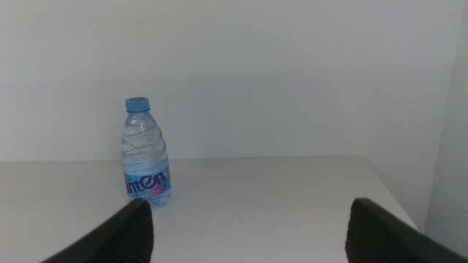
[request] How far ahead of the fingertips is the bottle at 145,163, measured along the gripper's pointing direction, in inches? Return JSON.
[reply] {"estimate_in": 12.7}
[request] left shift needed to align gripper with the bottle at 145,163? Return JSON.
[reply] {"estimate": true}
